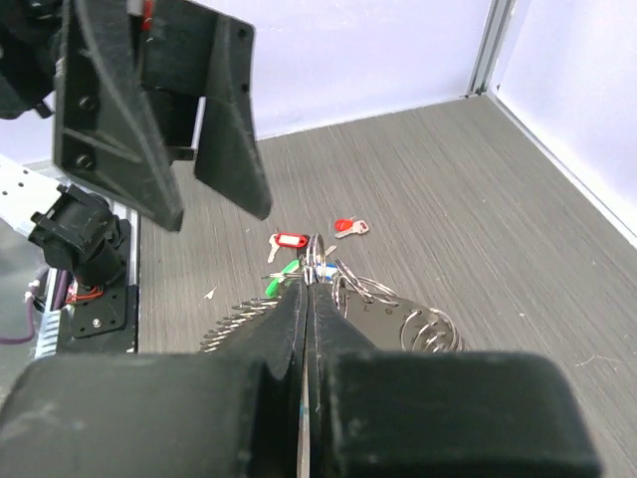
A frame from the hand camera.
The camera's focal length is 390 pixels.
camera-to-surface at [537, 31] distance ... 27 inches
camera-to-surface at [578, 188] distance ... 25 inches
the surface at [107, 274] to the surface at [35, 314] dist ... 5 inches
the surface at [113, 78] distance from viewpoint ... 7 inches
camera depth of the surface at [245, 77] ... 9 inches
